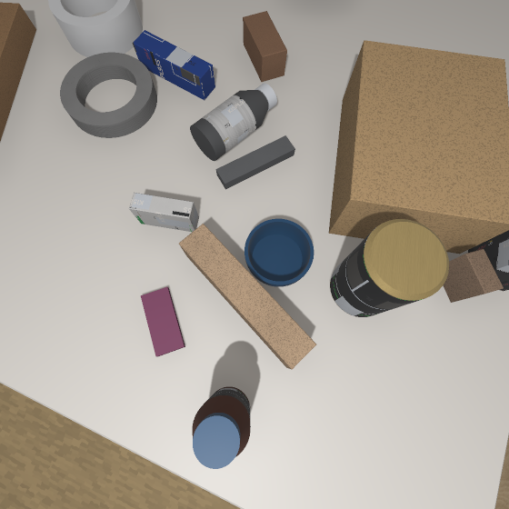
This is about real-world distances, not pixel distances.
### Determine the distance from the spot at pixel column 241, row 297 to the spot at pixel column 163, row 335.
9.8 cm

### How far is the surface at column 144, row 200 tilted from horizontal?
0 deg

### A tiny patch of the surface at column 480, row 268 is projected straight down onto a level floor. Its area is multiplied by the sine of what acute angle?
89 deg

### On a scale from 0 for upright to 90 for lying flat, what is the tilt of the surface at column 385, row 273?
90 deg

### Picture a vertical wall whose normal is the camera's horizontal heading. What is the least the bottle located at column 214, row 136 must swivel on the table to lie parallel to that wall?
43 deg

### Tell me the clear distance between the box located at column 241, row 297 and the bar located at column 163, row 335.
3.8 cm

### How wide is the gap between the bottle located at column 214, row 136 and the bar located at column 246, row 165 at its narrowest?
1.0 cm

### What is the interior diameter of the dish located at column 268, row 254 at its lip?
6.7 cm

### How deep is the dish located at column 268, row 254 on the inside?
2.7 cm

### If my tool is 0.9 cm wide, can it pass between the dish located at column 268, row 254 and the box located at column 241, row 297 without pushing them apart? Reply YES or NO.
NO

